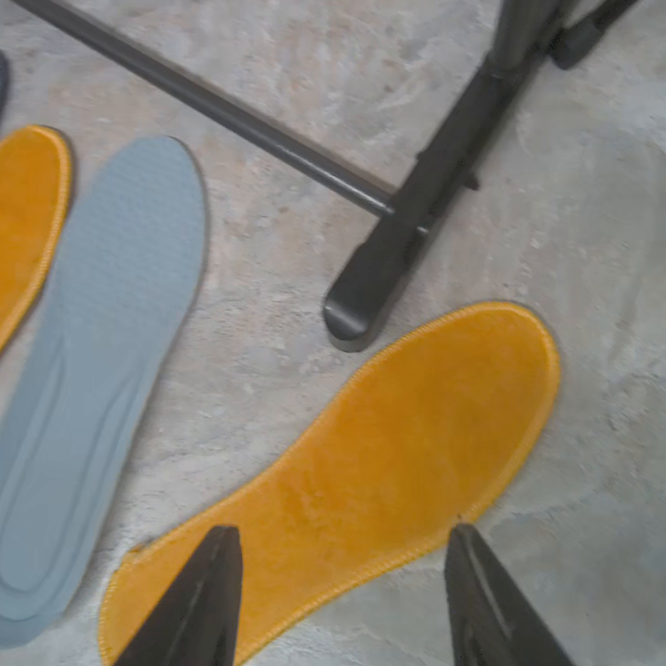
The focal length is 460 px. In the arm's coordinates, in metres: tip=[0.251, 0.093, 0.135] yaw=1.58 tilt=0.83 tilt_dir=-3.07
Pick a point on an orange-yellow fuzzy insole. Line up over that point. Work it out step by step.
Orange-yellow fuzzy insole: at (406, 457)
Spot straight below the gripper: (357, 505)
Error right in the image: about 0.022 m
Error up in the image: about 0.019 m
Image right, in the arm's axes = (cos(yaw), sin(yaw)) = (cos(1.58), sin(1.58)) = (-0.009, 1.000)
Image up, in the arm's axes = (-sin(yaw), cos(yaw)) = (-1.000, -0.009)
Move = error right * image right + error up * image up = 0.022 * (-0.009, 1.000) + 0.019 * (-1.000, -0.009) = (-0.019, 0.022) m
Goal = tip + move = (0.251, 0.093) + (-0.019, 0.022) = (0.232, 0.115) m
Distance to move = sqrt((-0.019)^2 + 0.022^2) = 0.029 m
Lined up before the move (within 0.02 m)? 0.029 >= 0.02, so no
